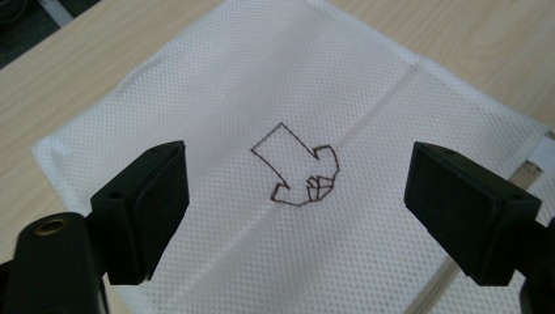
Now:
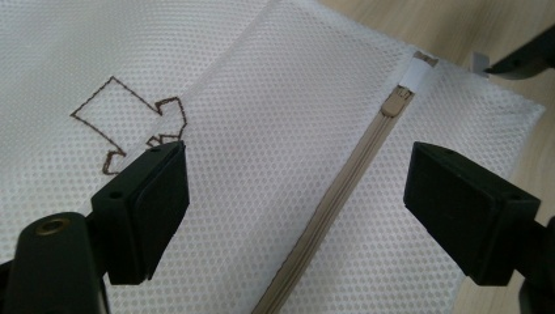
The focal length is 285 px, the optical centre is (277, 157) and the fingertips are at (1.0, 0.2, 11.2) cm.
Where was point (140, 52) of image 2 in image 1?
[303, 104]
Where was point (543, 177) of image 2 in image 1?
out of view
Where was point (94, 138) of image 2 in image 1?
[268, 171]
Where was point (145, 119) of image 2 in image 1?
[306, 161]
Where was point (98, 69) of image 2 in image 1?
[269, 115]
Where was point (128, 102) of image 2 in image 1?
[293, 145]
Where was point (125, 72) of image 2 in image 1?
[290, 120]
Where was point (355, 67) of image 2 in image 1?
[485, 138]
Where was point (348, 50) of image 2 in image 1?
[479, 122]
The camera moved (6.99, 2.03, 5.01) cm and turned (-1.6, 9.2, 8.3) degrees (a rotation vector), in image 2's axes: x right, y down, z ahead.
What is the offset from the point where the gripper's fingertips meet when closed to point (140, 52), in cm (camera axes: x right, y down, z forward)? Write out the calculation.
Same point in image 1: (303, 104)
Lens distortion: small
With the camera's turn undone = (303, 104) rotated by (1.6, -9.2, -8.3) degrees = (249, 96)
Parallax in x = 249 − 140 = 109 px
Pixels from centre = 249 − 277 = -28 px
Depth = (focal length × move right − pixels from centre × move ahead) / parallax = (285 × 6.99 − (-28) × 5.01) / 109 = (1992.15 − (-140.28)) / 109 = 2132.43 / 109 = 19.6 cm
Right of the camera = (x − centre x) × depth / focal length = (140 − 277) × 19.6 / 285 = -9.4 cm
Down from the camera = (y − centre y) × depth / focal length = (52 − 157) × 19.6 / 285 = -7.2 cm
Offset = (right, down, depth) − fingertips = (-9.4, -7.2, 19.6) − (1.0, 0.2, 11.2) = (-10.4, -7.4, 8.4) cm
Between the fingers? no
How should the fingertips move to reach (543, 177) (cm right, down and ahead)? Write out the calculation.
Same point in image 1: out of view, so can't triangulate
Depth ≈ 17.2 cm
Right of the camera = (x − centre x) × depth / focal length = (543 − 277) × 17.2 / 285 = 16.1 cm
Down from the camera = (y − centre y) × depth / focal length = (177 − 157) × 17.2 / 285 = 1.2 cm
Offset = (right, down, depth) − fingertips = (16.1, 1.2, 17.2) − (1.0, 0.2, 11.2) = (15.1, 1.0, 6.0) cm
Between the fingers? no
